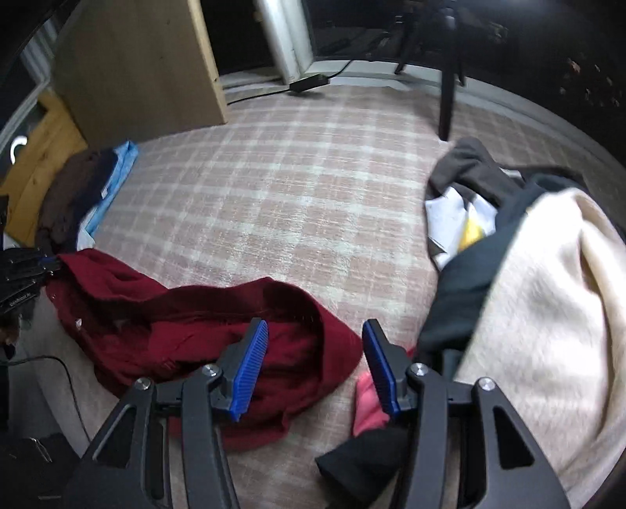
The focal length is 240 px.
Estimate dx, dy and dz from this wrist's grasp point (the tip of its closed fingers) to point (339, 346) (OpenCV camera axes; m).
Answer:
(0.015, 0.017, 0.015)

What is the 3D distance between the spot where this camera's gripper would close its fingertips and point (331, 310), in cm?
5.5

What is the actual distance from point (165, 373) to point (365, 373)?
15.9 cm

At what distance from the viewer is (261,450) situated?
0.145 metres

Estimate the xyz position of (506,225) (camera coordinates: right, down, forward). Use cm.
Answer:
(12.5, -2.3, 11.8)

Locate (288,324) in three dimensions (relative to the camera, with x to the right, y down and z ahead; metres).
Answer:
(-0.017, 0.045, 0.168)

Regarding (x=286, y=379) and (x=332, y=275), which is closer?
(x=286, y=379)

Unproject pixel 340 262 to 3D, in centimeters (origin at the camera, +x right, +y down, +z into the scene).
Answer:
(2.2, 0.1, 19.7)

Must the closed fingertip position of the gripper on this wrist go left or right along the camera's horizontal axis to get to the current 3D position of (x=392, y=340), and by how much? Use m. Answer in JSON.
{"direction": "right", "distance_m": 0.058}

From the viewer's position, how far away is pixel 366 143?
0.246 metres

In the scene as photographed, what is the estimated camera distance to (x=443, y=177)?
0.618 feet

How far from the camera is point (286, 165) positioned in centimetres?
25.1

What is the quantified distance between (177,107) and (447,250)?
43.6 cm

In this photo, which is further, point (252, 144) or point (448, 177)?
point (252, 144)

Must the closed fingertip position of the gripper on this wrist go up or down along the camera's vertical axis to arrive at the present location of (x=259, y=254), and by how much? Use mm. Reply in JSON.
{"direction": "up", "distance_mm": 42}

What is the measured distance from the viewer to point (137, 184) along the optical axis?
0.307 meters

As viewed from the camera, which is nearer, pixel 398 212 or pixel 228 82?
pixel 398 212

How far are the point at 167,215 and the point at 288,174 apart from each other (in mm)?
160

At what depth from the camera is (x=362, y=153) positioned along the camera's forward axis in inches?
9.45

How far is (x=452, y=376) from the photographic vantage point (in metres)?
0.086

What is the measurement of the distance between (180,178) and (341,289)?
262 mm

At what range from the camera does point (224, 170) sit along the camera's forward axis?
0.267 m

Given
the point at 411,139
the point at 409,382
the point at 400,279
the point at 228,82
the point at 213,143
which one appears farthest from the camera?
the point at 228,82

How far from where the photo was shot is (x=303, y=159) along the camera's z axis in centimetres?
25.0

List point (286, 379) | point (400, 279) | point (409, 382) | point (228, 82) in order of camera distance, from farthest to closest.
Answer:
point (228, 82)
point (400, 279)
point (286, 379)
point (409, 382)

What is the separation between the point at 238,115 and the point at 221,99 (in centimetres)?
4.1

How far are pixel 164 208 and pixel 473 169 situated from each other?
1.166 ft
